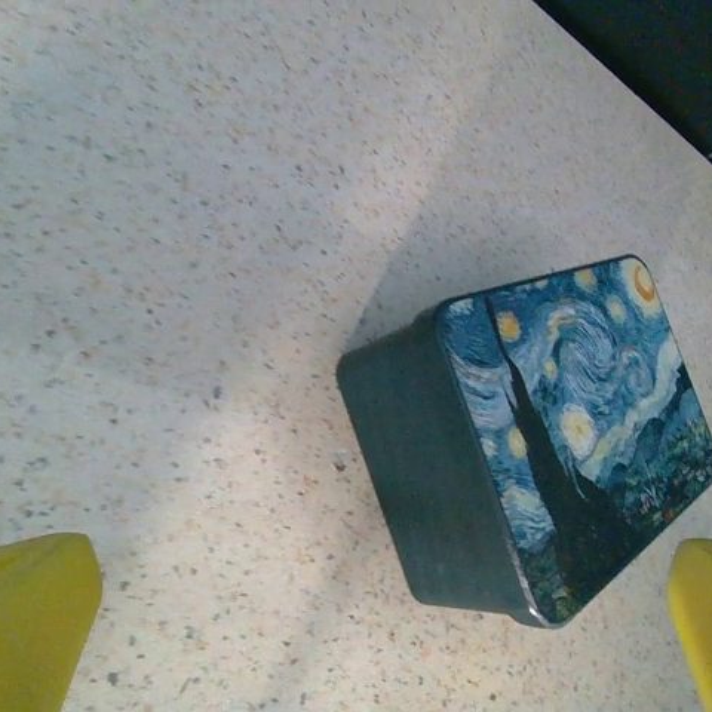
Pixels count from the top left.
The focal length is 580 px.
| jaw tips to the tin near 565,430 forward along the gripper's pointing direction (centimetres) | 13.3 |
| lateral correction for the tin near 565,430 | right |
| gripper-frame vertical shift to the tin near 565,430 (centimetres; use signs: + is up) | -6.4 |
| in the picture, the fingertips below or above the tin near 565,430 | below |
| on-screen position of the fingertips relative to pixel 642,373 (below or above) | below |
